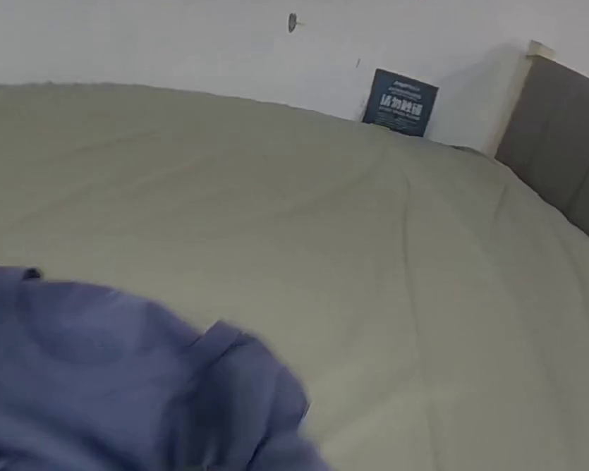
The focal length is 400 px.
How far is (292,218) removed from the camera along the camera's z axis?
45.2 cm

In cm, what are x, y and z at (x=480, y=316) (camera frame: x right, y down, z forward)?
(20.1, 7.8, 40.0)

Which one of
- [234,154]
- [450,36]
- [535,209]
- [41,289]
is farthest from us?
[450,36]

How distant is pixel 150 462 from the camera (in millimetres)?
178

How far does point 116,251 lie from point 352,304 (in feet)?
0.723

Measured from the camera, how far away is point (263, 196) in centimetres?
47.7

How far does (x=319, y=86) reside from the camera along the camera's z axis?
0.967m

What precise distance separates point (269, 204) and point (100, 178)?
201 mm

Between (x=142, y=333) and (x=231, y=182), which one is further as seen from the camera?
(x=231, y=182)

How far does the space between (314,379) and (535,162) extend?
0.822 metres

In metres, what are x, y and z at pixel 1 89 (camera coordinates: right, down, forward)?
(-0.612, -0.355, 0.684)

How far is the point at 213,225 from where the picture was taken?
40.4cm

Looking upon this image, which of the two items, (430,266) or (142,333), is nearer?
(142,333)

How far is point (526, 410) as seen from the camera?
0.313 m

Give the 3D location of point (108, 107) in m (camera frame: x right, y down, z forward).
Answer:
(-0.323, -0.245, 0.657)

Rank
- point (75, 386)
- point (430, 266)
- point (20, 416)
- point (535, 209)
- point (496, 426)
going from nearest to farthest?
point (20, 416), point (75, 386), point (496, 426), point (430, 266), point (535, 209)

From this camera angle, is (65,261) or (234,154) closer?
(65,261)

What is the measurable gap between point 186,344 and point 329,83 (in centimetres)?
86.1

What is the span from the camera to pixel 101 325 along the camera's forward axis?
230 millimetres

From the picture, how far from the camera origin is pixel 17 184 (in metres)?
0.386

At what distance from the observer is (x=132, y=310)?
0.805 feet

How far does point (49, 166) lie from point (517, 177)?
2.981ft

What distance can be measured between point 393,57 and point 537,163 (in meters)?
0.420
